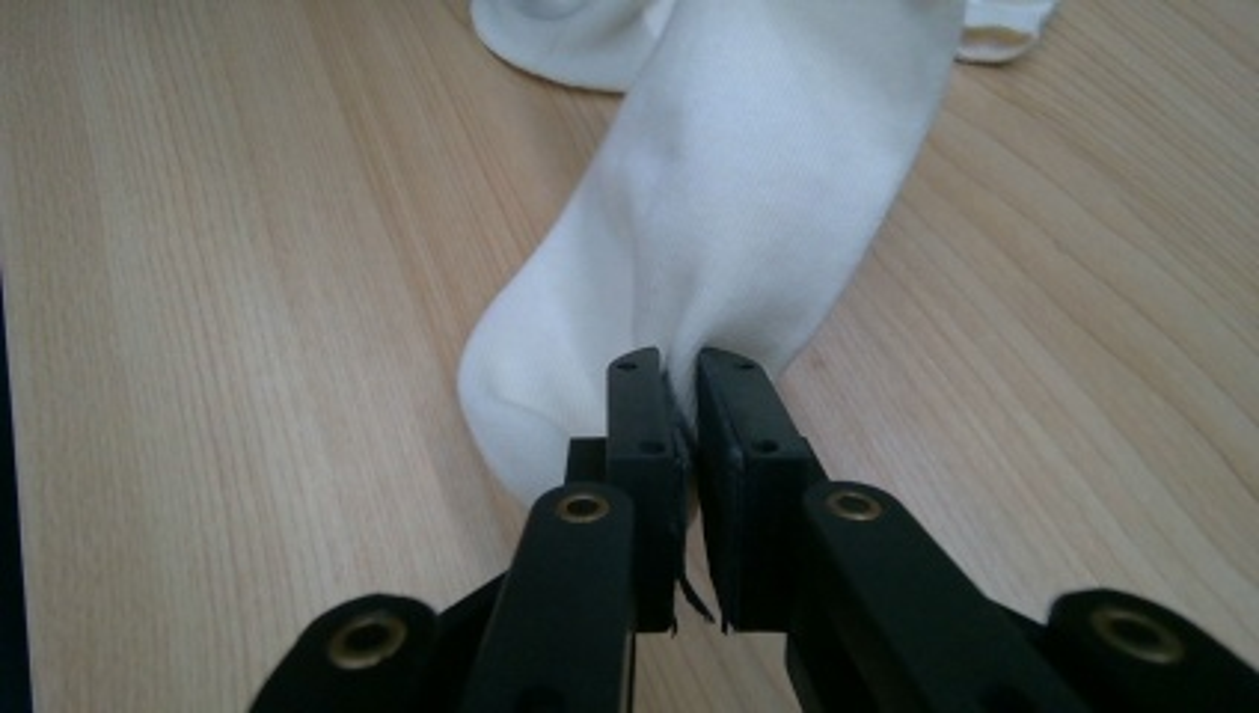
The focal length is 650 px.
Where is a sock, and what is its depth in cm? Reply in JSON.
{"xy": [696, 256], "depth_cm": 9.7}
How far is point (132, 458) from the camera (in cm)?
12.9
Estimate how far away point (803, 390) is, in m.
0.142
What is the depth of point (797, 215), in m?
0.095
